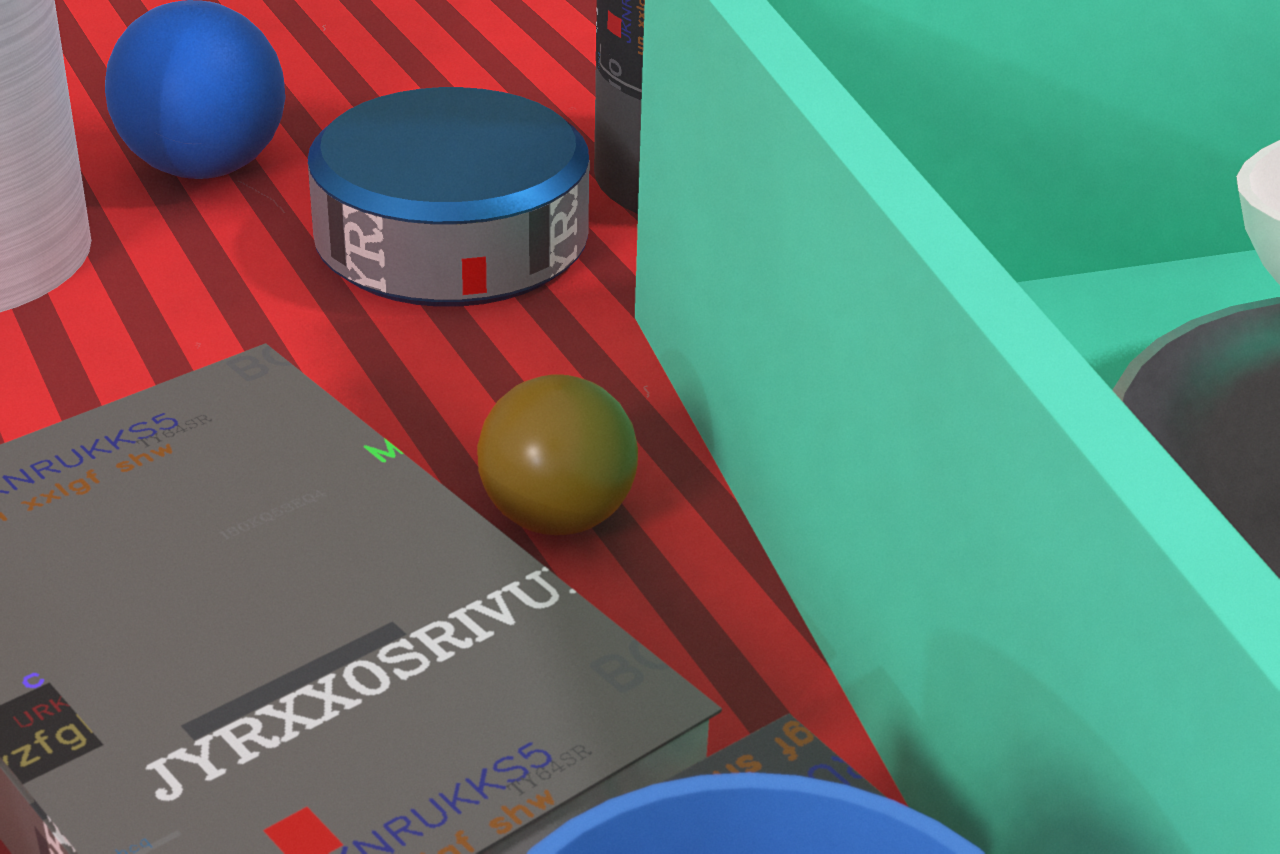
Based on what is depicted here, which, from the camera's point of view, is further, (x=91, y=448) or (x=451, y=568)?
(x=91, y=448)

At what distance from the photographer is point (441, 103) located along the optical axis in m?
0.606

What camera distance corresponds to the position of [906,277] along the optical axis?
0.372m

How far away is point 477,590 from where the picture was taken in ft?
1.382

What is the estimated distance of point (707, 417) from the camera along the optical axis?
1.687 feet

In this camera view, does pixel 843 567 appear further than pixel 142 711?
Yes

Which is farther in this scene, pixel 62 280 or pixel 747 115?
pixel 62 280

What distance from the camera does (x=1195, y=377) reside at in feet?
1.628

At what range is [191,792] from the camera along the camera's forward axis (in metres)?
0.370

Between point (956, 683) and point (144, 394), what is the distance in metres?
0.219

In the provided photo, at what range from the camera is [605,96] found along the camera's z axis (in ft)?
2.020

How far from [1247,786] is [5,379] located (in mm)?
373

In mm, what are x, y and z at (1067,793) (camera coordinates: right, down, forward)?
(75, 64, 337)

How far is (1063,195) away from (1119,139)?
0.89 inches

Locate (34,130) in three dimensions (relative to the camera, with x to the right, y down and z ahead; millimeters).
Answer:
(-172, -84, 548)

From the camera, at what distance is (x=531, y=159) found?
22.70 inches

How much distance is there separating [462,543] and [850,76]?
18.4 cm
